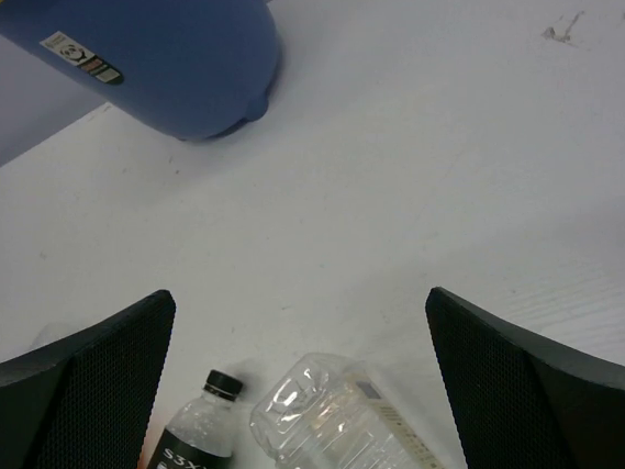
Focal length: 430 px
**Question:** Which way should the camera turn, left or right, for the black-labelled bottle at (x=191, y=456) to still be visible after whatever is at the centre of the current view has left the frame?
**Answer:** left

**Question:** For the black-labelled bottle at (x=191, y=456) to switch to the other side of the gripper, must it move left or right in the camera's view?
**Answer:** right

